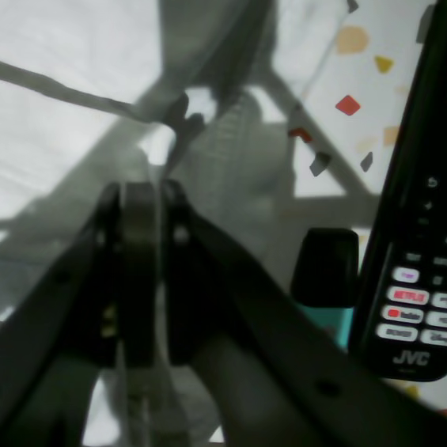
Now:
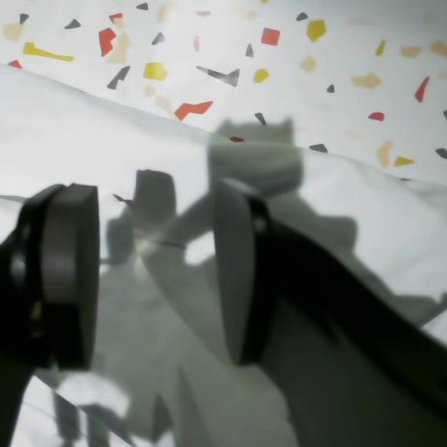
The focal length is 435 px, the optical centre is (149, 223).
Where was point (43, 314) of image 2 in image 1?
on the gripper
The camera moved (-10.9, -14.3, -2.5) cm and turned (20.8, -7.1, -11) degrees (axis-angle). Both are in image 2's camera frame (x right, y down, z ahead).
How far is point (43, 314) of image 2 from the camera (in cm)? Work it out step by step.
In image 1: it moves with the camera, so can't triangulate
Estimated depth ~ 8.7 cm
